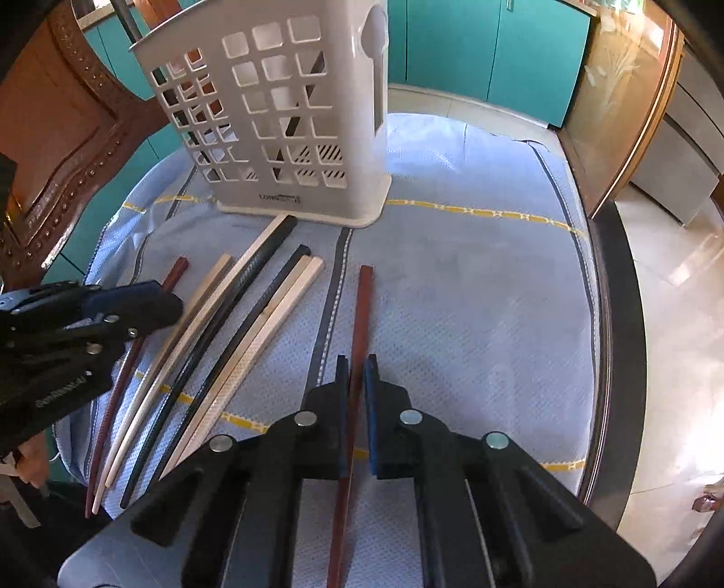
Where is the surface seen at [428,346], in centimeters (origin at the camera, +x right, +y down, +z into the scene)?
(3.4, 2.6, 13.4)

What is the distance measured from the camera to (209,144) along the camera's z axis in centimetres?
13.5

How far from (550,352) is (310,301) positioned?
0.137 metres

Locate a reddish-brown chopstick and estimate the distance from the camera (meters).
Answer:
[362, 317], 0.140 meters

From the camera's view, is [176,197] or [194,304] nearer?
[194,304]

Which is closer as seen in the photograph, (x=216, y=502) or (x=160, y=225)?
(x=216, y=502)

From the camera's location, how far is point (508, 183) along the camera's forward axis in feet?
0.597

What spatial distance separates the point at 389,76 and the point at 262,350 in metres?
1.480

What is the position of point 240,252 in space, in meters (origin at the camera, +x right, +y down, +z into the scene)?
(-0.079, -0.028, 0.172)

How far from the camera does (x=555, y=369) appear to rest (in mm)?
119

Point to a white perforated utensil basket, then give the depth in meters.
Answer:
[281, 113], 0.109 meters

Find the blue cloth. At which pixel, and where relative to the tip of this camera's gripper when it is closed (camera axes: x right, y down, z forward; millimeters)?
[475, 294], offset (63, -36, 16)

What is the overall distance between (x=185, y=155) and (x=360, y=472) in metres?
0.305

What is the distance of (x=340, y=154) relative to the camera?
12.8 centimetres

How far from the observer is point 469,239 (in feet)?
0.533

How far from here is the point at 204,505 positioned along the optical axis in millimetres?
43

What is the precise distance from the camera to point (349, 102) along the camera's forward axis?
10.1 centimetres

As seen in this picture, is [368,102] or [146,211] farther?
[146,211]

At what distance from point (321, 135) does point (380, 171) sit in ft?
0.185

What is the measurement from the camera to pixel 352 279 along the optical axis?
6.13 inches
